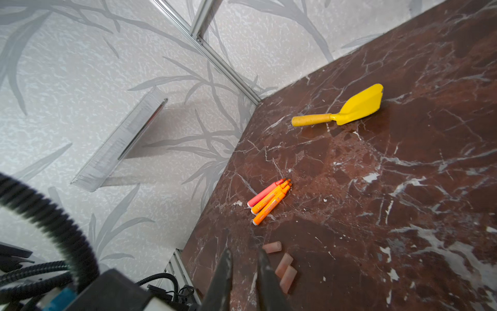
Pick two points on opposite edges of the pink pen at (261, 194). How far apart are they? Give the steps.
Physical size: about 11.0 cm
Edges: (248, 205), (281, 179)
Size in pixels = sqrt((281 - 248)^2 + (205 - 179)^2) = 42 px
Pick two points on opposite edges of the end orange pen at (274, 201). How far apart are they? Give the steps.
Physical size: about 12.2 cm
Edges: (253, 224), (291, 184)
Size in pixels = sqrt((291 - 253)^2 + (224 - 184)^2) = 55 px
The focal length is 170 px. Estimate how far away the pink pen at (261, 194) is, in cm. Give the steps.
Depth = focal length * physical size / size in pixels = 170 * 11.0 / 42 = 44.5 cm
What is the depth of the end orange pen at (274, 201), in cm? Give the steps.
Depth = focal length * physical size / size in pixels = 170 * 12.2 / 55 = 37.7 cm
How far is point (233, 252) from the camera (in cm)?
42.6
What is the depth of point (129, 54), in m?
0.64
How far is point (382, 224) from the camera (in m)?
0.23
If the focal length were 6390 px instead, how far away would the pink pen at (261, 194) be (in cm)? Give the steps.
Depth = focal length * physical size / size in pixels = 6390 * 11.0 / 42 = 1673.6 cm
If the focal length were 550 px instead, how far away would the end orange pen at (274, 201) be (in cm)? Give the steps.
Depth = focal length * physical size / size in pixels = 550 * 12.2 / 55 = 122.0 cm
